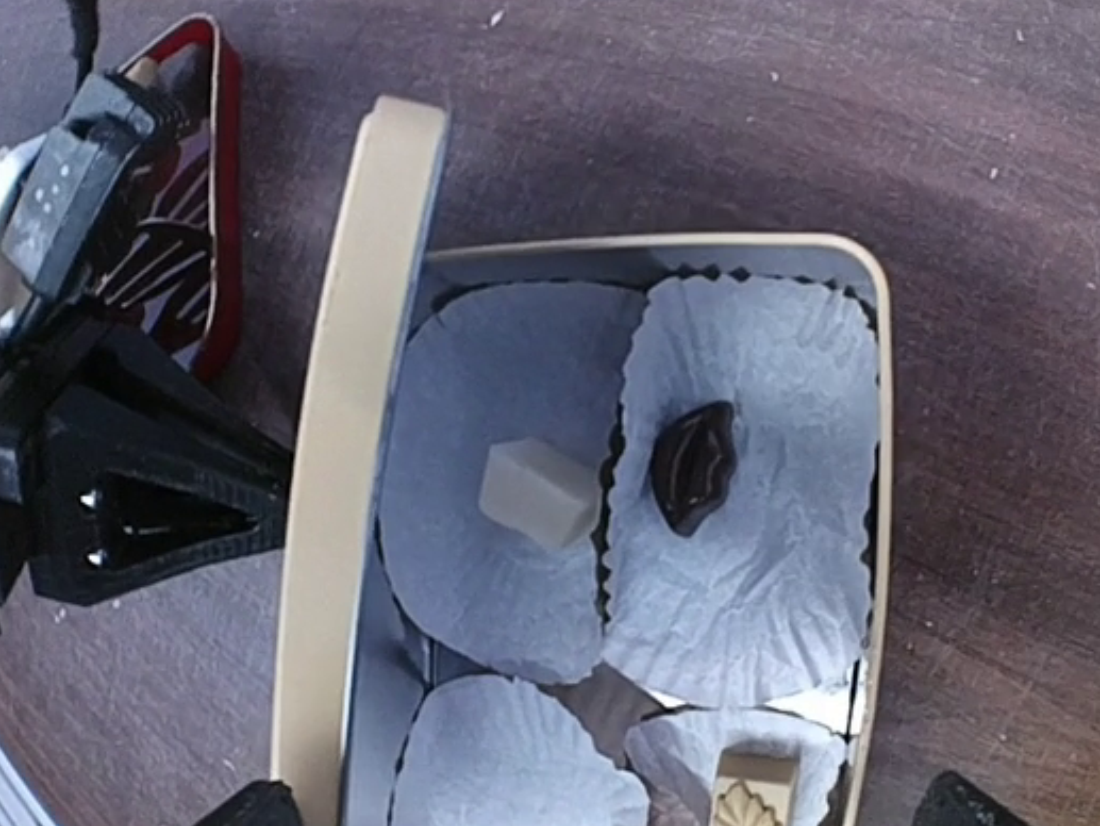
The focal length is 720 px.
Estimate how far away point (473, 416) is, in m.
0.171
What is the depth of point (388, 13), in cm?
22.2
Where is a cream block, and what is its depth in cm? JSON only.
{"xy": [539, 494], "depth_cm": 16.5}
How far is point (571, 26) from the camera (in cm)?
19.8
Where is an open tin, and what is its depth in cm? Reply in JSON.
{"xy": [871, 577], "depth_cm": 15.2}
